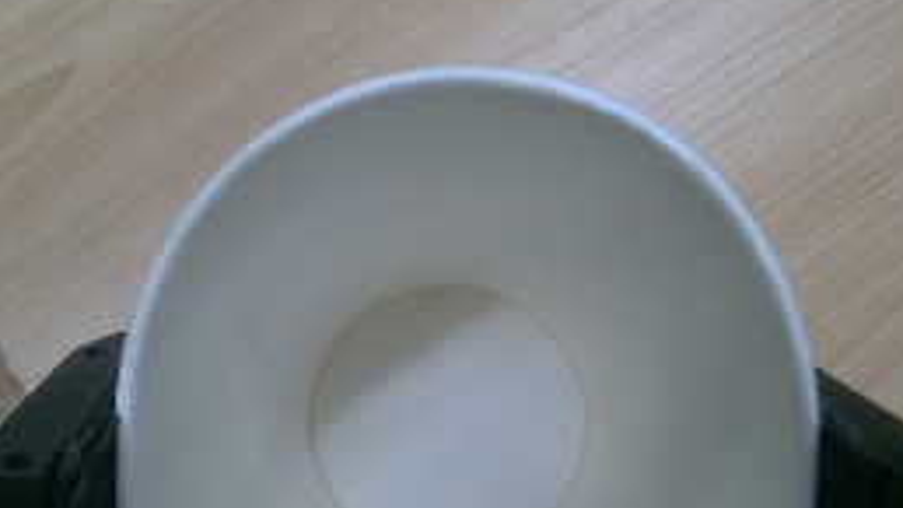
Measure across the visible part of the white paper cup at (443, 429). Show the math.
True size ~ 7.1 cm
Edges: (124, 429), (813, 429)
Size in the image = 813 - 124 = 689 px
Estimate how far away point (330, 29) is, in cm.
17.0
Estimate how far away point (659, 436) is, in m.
0.096
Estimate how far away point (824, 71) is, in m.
0.163
